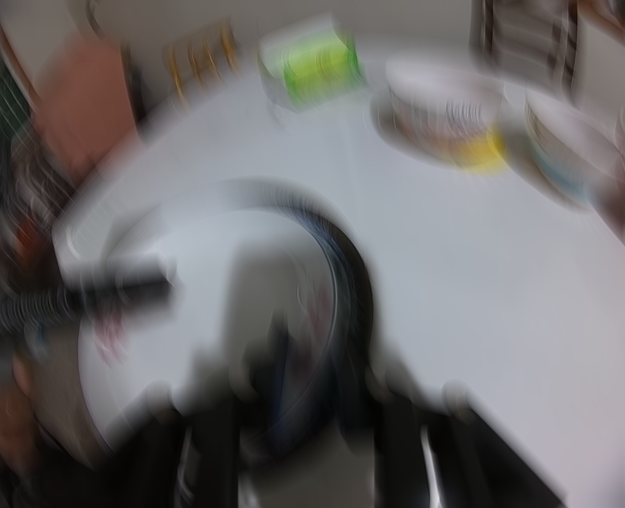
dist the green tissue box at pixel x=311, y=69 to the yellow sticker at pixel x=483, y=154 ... 25.4 centimetres
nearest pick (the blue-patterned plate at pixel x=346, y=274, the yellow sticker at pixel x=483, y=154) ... The blue-patterned plate
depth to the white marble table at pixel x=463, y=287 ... 14.8 centimetres
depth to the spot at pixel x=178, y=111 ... 48.0 centimetres
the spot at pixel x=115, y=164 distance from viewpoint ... 43.0 centimetres
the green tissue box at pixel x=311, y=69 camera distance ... 31.1 centimetres
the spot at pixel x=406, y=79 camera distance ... 21.5 centimetres
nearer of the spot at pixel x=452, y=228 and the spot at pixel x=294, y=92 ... The spot at pixel x=452, y=228
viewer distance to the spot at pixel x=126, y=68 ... 131.3 centimetres
